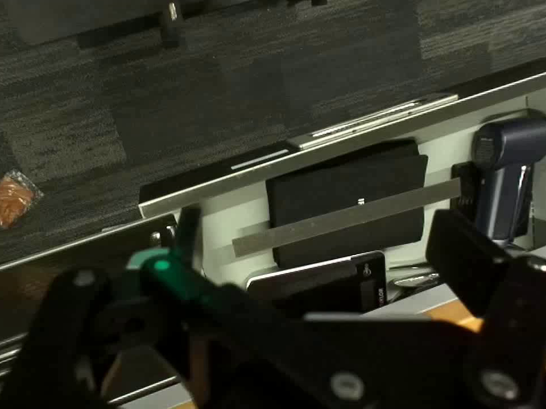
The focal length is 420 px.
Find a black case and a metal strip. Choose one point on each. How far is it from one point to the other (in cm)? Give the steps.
Black case: at (380, 171), depth ≈ 52.4 cm
Metal strip: at (278, 236), depth ≈ 52.5 cm
Offset across the image ≈ 15.1 cm
Depth offset = 52.5 - 52.4 = 0.1 cm
Distance = sqrt(offset across the image^2 + depth offset^2) = sqrt(15.1^2 + 0.1^2) = 15.1 cm
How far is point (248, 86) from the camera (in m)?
1.301
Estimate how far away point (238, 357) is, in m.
0.084
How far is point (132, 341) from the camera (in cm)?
11.4
